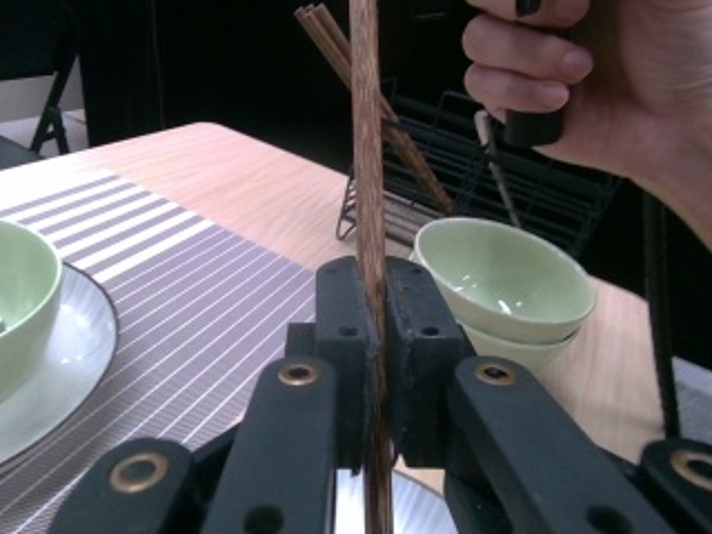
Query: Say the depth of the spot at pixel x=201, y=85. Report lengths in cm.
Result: 141.8 centimeters
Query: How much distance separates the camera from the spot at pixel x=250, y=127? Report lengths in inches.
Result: 55.1 inches
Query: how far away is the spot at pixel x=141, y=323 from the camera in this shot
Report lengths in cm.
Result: 32.0 centimeters
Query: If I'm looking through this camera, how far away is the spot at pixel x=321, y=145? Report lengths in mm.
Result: 1294 millimeters
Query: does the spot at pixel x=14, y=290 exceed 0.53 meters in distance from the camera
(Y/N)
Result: N
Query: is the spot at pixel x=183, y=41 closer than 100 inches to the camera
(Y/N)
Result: Y
